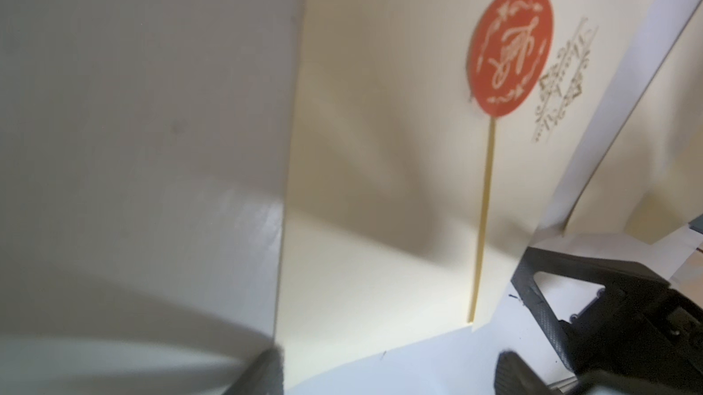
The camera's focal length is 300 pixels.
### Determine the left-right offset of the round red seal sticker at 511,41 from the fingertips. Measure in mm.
Looks like 34mm to the right.

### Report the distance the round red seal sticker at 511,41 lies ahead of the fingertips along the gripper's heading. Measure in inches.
1.2in from the fingertips.

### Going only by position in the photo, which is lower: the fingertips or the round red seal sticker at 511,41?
In the photo, the fingertips appear lower than the round red seal sticker at 511,41.

